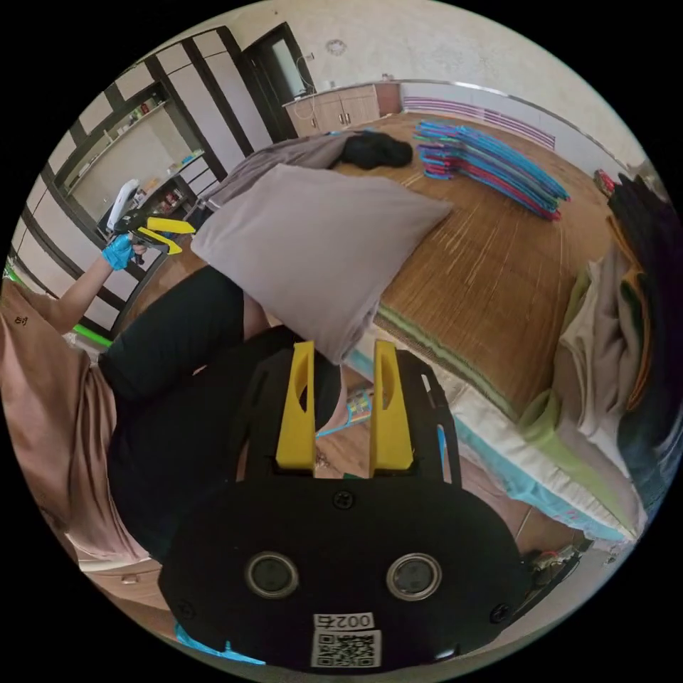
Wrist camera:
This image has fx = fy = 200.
far object the spot at [486, 247] vs the spot at [216, 237] ... the spot at [216, 237]
lens-to-spot at [331, 317] distance ... 39.5 centimeters
the spot at [479, 249] distance from the spot at [467, 289] ... 16.5 centimeters
farther from viewpoint the spot at [331, 168] vs the spot at [467, 289] ... the spot at [331, 168]
the spot at [216, 237] to the spot at [402, 306] straight line ... 70.9 centimeters
the spot at [479, 249] distance from viewpoint ... 43.5 centimeters
distance from camera to the spot at [402, 306] ... 41.5 centimeters
